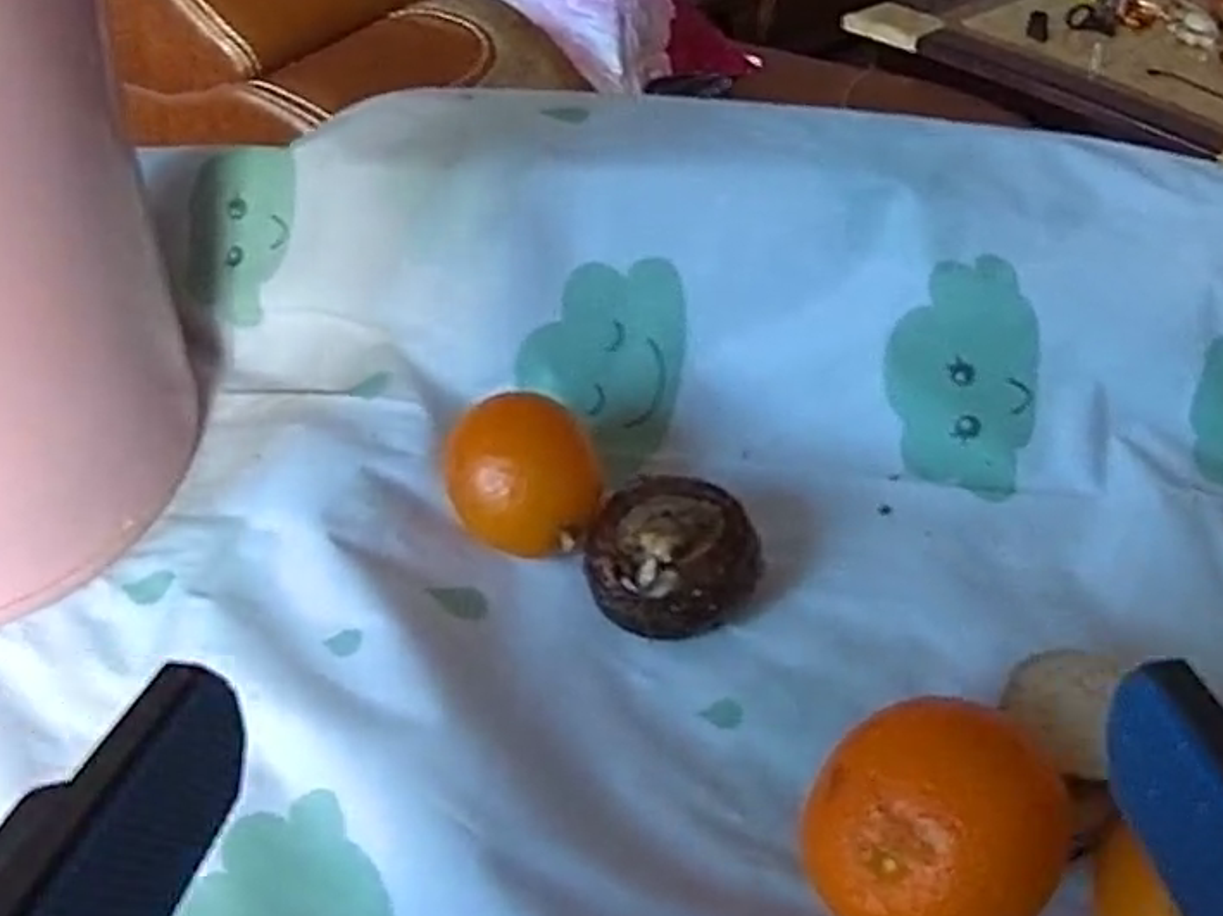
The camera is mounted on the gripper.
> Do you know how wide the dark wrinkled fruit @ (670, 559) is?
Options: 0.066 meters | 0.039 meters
0.039 meters
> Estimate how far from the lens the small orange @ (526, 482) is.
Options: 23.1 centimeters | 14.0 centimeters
23.1 centimeters
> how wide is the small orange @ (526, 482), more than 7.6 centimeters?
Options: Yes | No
No
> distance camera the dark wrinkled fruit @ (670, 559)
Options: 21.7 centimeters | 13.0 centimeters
21.7 centimeters
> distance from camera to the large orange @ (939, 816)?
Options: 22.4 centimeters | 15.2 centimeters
15.2 centimeters
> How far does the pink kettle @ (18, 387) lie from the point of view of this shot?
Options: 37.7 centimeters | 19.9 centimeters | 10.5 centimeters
19.9 centimeters
